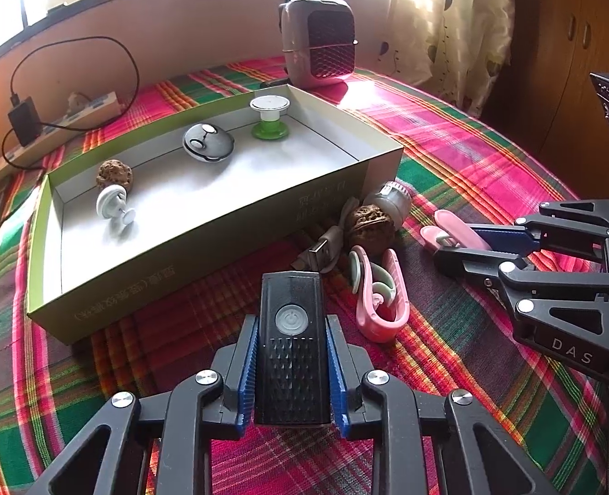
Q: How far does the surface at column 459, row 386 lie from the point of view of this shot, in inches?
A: 4.3 in
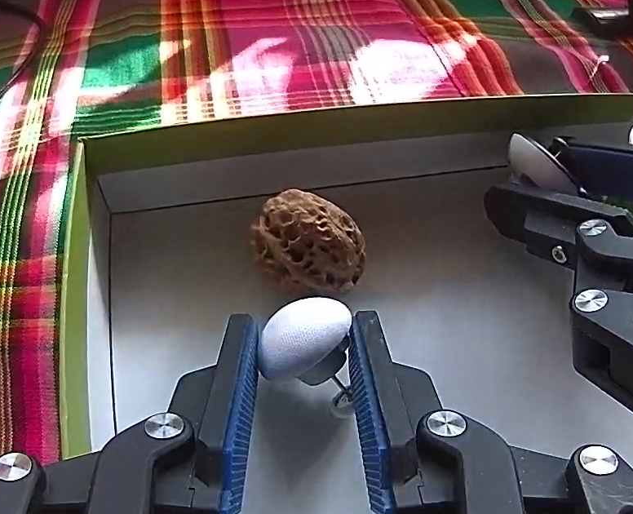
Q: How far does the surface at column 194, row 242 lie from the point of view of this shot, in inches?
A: 5.9 in
